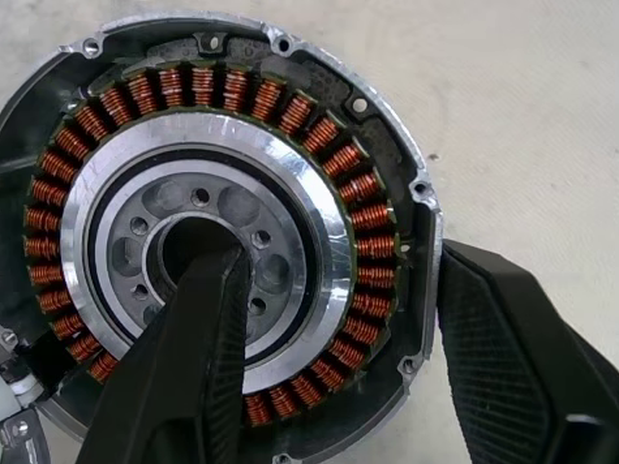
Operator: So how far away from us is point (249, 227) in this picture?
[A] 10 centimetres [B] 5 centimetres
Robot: [A] 10 centimetres
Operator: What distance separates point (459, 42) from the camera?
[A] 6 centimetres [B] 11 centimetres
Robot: [B] 11 centimetres
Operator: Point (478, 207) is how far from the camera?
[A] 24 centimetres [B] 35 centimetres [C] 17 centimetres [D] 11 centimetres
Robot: [D] 11 centimetres
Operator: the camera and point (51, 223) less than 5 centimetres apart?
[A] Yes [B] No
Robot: [B] No
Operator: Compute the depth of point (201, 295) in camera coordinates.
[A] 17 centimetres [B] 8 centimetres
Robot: [B] 8 centimetres
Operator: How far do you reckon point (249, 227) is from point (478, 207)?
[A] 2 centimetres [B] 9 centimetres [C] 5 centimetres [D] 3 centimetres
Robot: [C] 5 centimetres
